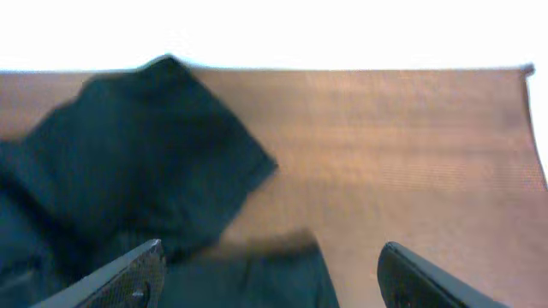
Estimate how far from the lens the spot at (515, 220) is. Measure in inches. around 10.0 inches
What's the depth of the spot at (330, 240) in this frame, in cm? around 28.0 centimetres
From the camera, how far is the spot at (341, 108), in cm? around 32.9 centimetres
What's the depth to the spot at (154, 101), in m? around 0.364 metres
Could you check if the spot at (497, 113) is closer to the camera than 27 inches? yes
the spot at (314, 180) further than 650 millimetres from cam no
